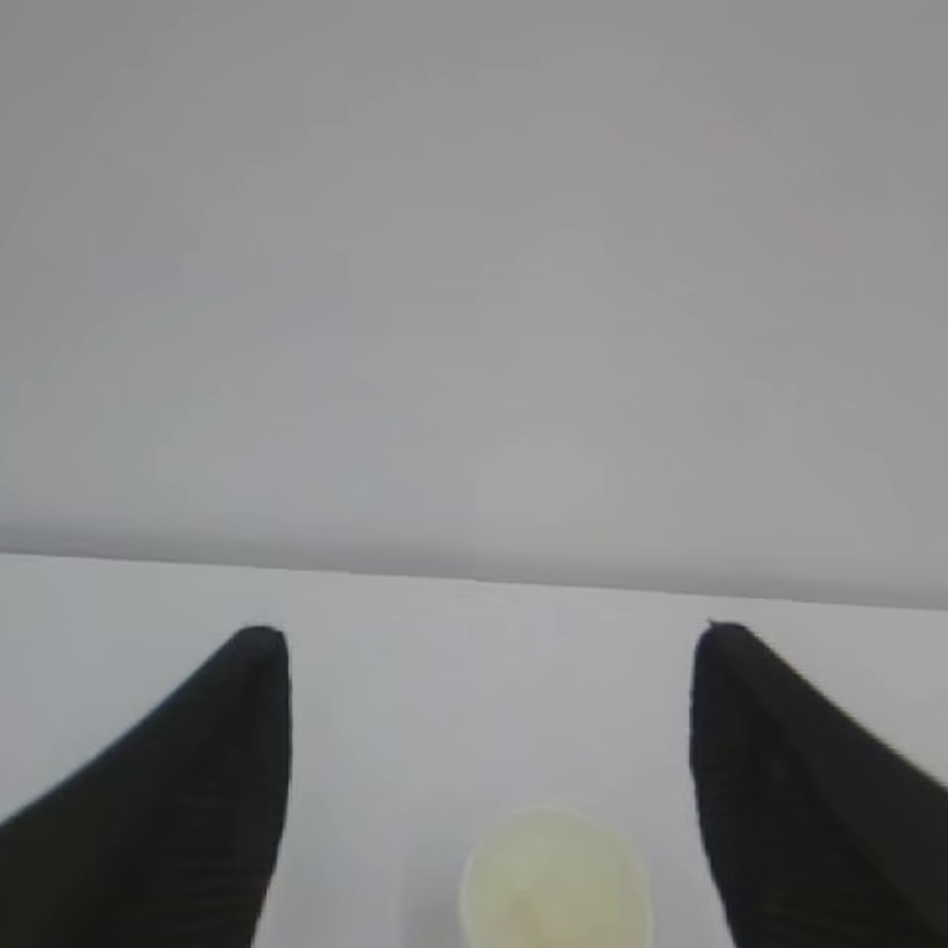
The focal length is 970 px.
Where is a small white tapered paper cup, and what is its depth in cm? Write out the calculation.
Location: (555, 879)
Endpoints: (463, 879), (644, 879)
Size in pixels = 644 - 463 = 181 px
Actual size ≈ 6.8 cm
Depth = focal length * actual size / size in pixels = 970 * 6.8 / 181 = 36.4 cm
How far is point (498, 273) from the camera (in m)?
0.523
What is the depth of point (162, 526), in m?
0.617
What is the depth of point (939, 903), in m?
0.066
